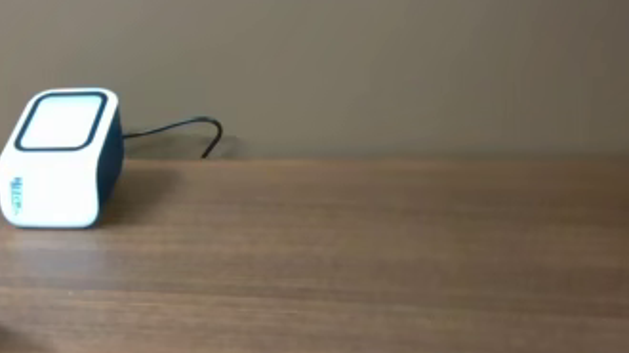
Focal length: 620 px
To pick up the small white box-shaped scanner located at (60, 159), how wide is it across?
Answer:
4.1 inches
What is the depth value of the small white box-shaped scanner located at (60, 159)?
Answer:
20.2 inches
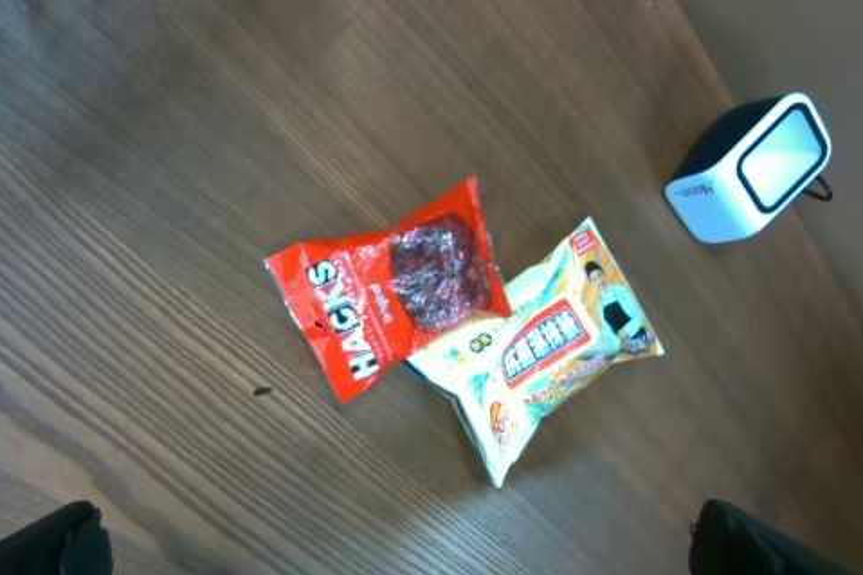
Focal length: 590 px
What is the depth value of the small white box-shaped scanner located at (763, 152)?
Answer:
20.4 inches
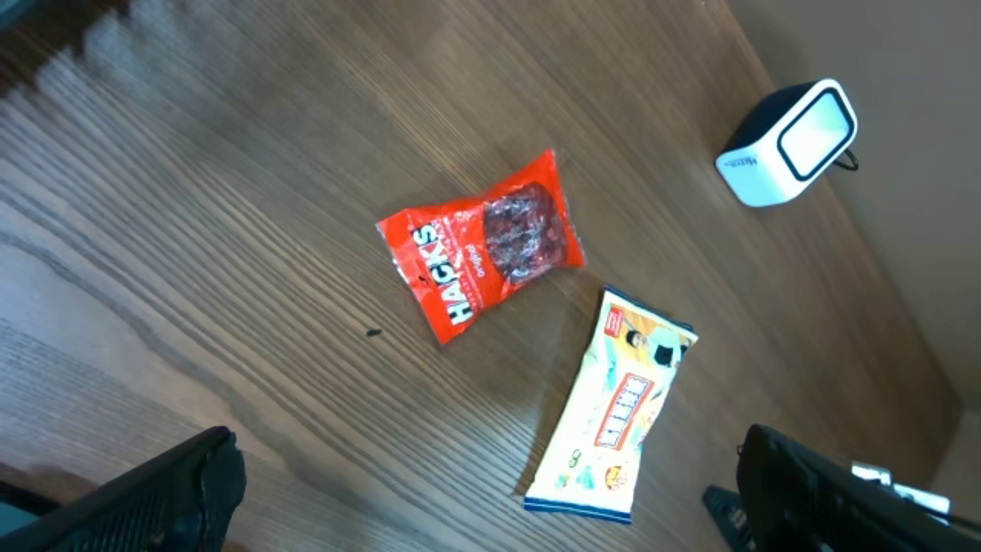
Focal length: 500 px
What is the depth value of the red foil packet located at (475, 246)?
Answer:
16.1 inches
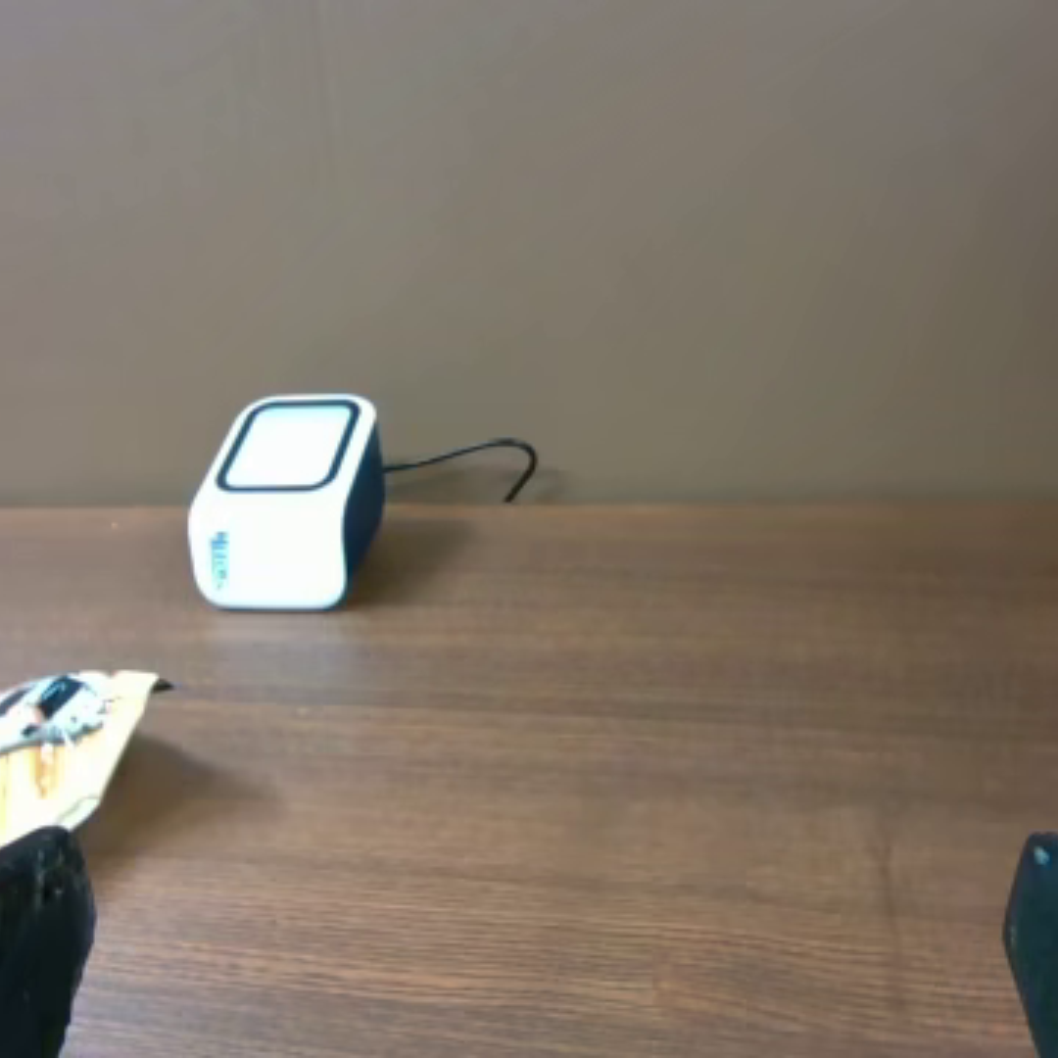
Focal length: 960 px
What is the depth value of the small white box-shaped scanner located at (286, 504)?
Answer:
20.2 inches
